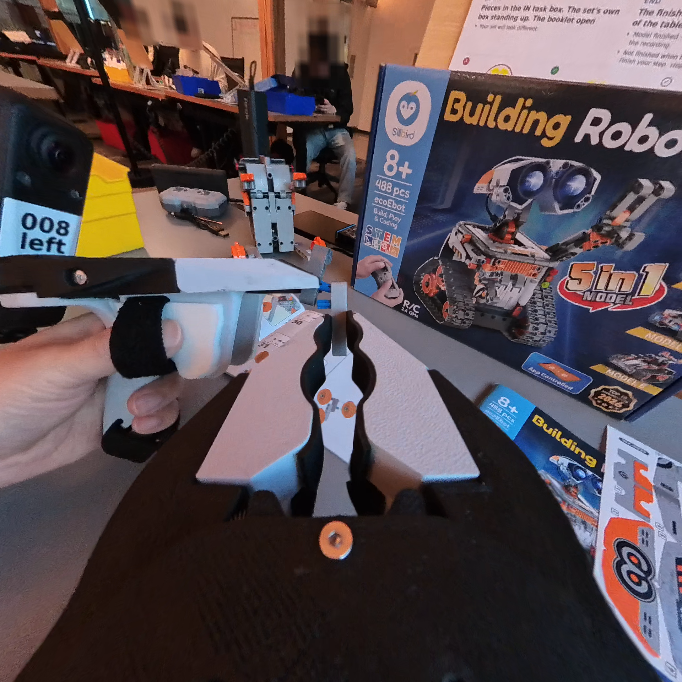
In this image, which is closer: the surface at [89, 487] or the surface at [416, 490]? surface at [416, 490]
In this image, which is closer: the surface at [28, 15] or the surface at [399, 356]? surface at [399, 356]
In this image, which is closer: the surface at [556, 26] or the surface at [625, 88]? surface at [625, 88]
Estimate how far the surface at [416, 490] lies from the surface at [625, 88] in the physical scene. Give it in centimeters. 26.6
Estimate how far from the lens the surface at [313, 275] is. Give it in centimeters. 14.6
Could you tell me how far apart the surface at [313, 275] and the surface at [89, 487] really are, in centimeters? 19.7
